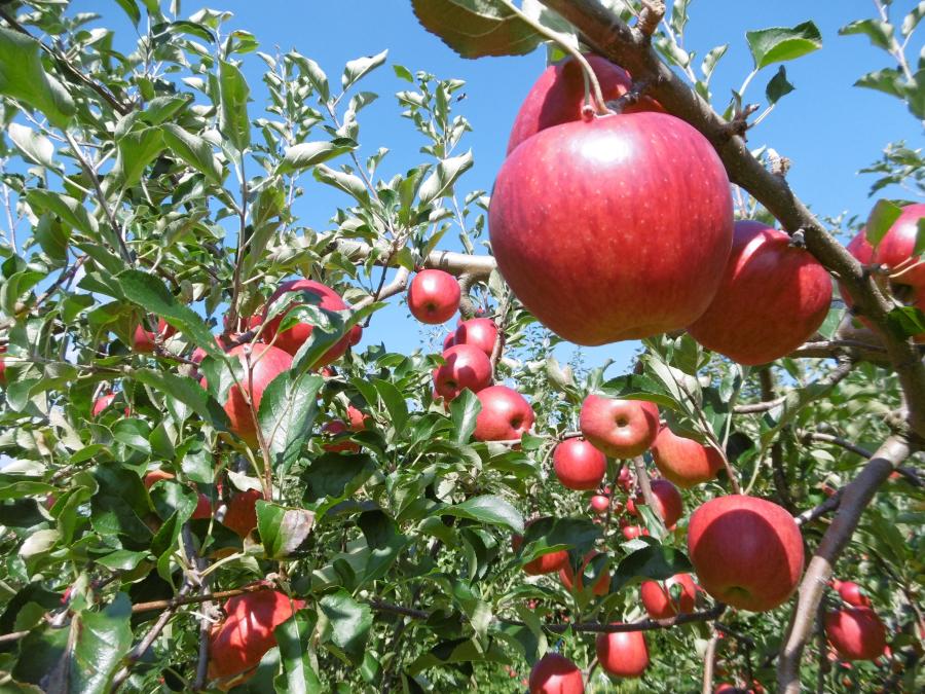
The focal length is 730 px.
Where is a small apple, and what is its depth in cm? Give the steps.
Location: (745, 551)
Edges: (700, 507), (790, 594)
Size in the image = √((790 - 700)² + (594 - 507)²) = 125 px
Physical size ≈ 8.4 cm
Distance = focal length × physical size / size in the image = 730 × 8.4 / 125 = 49.1 cm
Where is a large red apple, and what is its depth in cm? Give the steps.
Location: (614, 226)
Edges: (492, 247), (731, 206)
Size in the image = √((731 - 492)² + (247 - 206)²) = 242 px
Physical size ≈ 9.9 cm
Distance = focal length × physical size / size in the image = 730 × 9.9 / 242 = 29.9 cm
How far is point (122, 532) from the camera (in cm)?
38.6
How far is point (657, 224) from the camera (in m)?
0.30
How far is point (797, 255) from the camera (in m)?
0.36
